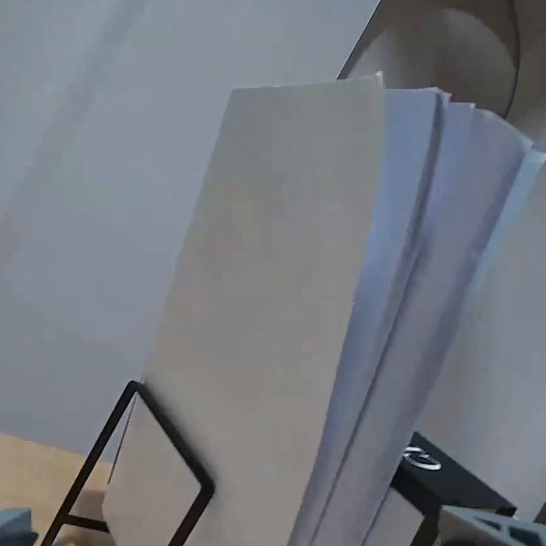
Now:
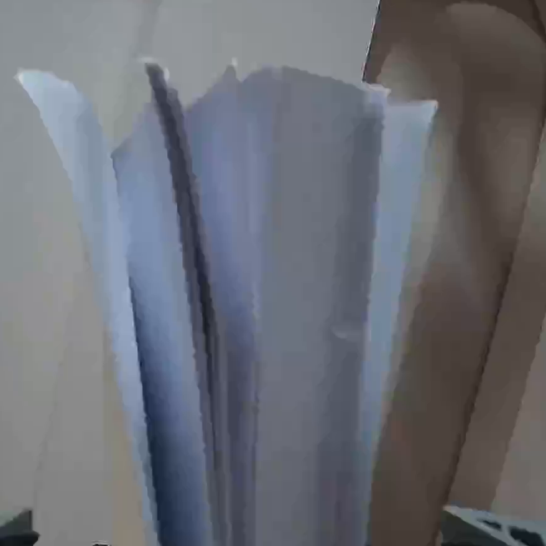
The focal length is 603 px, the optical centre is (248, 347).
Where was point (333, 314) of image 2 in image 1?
[468, 248]
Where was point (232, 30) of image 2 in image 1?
out of view
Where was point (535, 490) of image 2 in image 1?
hidden
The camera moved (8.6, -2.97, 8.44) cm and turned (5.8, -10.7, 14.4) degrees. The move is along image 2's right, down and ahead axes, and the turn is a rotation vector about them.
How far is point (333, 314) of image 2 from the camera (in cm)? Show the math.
Same point in image 1: (468, 248)
Lens distortion: small
With the camera's turn undone = (468, 248) rotated by (-5.8, 10.7, -14.4) degrees = (573, 234)
Disparity in x = 573 − 333 = 240 px
Pixels from centre = 573 − 248 = 325 px
Depth = (focal length × move right − pixels from centre × move ahead) ÷ disparity = (603 × 8.6 − 325 × 8.44) ÷ 240 = (5185.8 − 2743) ÷ 240 = 2442.8 ÷ 240 = 10.2 cm
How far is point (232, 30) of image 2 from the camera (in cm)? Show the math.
Same point in image 1: out of view, so can't triangulate
Depth by eye ≈ 124.1 cm
